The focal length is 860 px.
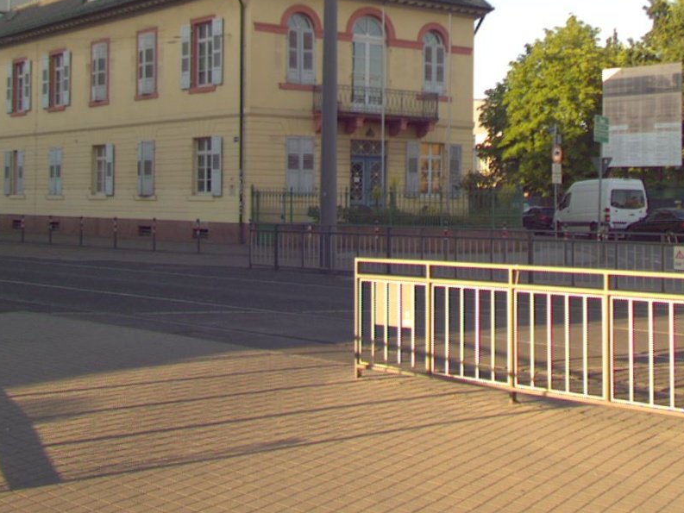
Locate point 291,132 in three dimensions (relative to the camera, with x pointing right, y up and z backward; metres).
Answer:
(-1.74, 4.15, -29.32)

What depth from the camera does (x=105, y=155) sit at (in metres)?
34.7

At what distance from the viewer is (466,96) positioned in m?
32.9

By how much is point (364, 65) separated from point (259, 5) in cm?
459

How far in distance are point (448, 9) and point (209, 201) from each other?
11.4 metres

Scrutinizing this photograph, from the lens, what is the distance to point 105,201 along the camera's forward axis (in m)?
34.8

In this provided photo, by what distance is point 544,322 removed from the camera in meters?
10.6

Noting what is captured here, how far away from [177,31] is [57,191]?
10513 millimetres

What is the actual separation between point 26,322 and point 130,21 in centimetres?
2505

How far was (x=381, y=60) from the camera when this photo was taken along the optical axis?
31147 mm

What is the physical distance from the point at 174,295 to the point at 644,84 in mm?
44407

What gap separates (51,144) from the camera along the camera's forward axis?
124 ft

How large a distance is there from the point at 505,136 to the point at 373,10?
157ft

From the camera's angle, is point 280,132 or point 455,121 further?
point 455,121

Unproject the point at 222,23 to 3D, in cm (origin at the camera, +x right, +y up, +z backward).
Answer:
(-412, 781, -2922)

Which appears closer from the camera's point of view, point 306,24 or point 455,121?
point 306,24

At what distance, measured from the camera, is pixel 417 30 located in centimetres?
3157

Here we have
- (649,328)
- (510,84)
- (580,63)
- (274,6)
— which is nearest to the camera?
(649,328)

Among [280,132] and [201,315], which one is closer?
[201,315]

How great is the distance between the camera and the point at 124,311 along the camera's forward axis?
11.9m

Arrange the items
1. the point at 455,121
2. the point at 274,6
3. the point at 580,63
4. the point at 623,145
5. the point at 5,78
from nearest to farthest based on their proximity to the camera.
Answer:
1. the point at 274,6
2. the point at 455,121
3. the point at 5,78
4. the point at 623,145
5. the point at 580,63

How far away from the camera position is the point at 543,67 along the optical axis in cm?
7617

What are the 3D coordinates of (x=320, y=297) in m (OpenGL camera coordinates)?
(-0.34, -0.62, -13.39)
